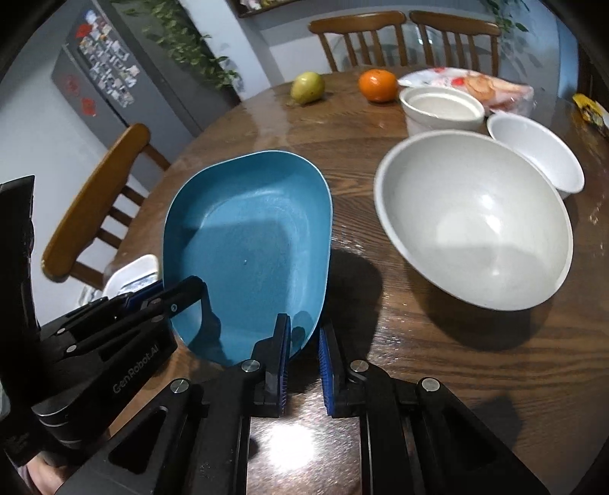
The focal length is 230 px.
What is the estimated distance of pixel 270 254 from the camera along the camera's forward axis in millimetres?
150

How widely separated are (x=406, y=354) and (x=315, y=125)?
1.037ft

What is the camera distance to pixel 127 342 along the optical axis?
7.8 centimetres

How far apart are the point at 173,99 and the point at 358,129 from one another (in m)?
1.062

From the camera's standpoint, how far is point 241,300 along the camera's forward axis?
0.149 metres

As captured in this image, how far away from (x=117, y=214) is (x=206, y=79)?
3.258ft

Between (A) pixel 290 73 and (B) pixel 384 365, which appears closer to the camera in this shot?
(B) pixel 384 365

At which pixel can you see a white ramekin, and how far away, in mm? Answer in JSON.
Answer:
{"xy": [442, 109], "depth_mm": 180}

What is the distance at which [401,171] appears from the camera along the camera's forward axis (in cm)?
14.8

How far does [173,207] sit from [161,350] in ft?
0.359

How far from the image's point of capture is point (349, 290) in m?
0.171

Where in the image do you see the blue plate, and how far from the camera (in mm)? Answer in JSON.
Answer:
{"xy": [247, 244], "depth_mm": 157}

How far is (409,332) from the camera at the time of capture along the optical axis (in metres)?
0.141

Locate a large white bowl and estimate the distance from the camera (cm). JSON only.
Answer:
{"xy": [472, 221], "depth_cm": 15.1}

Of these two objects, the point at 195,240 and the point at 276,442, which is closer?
the point at 276,442

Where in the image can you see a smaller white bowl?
(533,152)

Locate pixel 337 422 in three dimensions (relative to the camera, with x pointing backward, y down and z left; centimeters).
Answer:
(-12.7, 10.6, -2.3)

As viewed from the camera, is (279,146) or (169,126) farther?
(169,126)

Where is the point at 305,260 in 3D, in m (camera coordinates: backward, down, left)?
(-0.141, 0.000, -0.002)

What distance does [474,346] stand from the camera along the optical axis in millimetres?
118

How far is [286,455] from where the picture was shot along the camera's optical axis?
0.403 ft
